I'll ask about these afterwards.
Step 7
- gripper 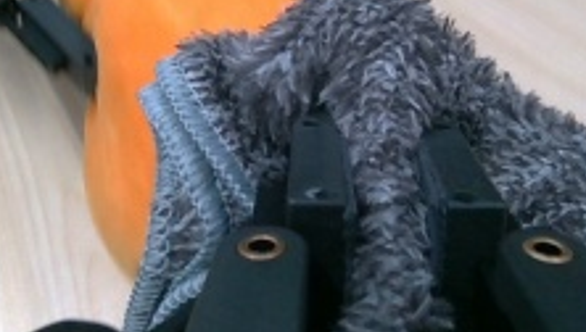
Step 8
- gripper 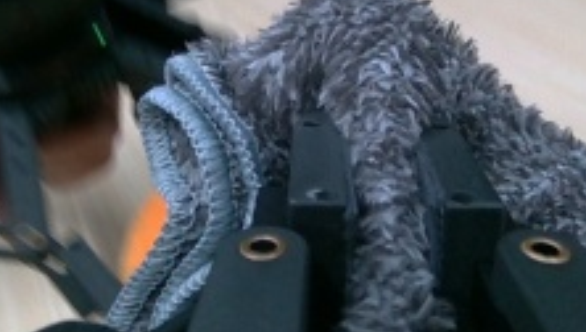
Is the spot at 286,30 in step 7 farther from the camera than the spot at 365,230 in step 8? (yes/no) yes
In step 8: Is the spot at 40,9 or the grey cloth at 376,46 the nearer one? grey cloth at 376,46
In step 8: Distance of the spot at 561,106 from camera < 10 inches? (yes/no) no
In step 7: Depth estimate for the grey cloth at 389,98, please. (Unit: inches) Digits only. 3.8
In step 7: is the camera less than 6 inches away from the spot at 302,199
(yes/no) yes
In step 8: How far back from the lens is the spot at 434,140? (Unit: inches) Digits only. 3.5
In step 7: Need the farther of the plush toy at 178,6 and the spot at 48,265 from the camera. spot at 48,265
